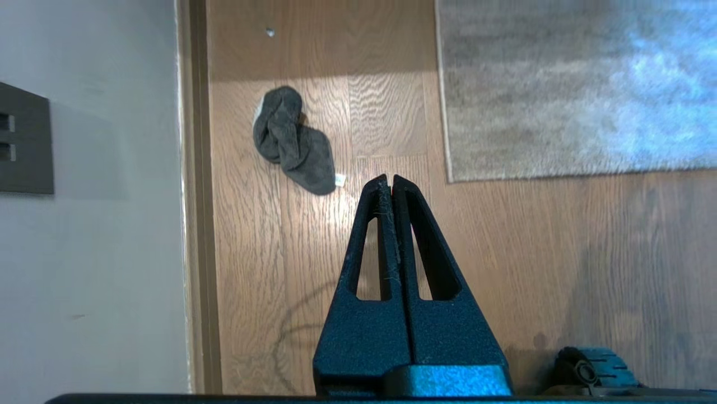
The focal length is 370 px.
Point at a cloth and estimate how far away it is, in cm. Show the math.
Location: (294, 142)
Edges: (262, 97), (324, 195)
Size in the image = sqrt((324 - 262)^2 + (195 - 97)^2) = 116 px
Real size: about 18.2 cm
Distance from the camera = focal length * real size / size in the image = 370 * 18.2 / 116 = 58.1 cm
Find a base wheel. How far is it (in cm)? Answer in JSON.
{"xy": [589, 367], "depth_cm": 45.1}
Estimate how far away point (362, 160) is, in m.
0.621
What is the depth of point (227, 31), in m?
0.628
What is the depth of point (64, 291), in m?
0.332
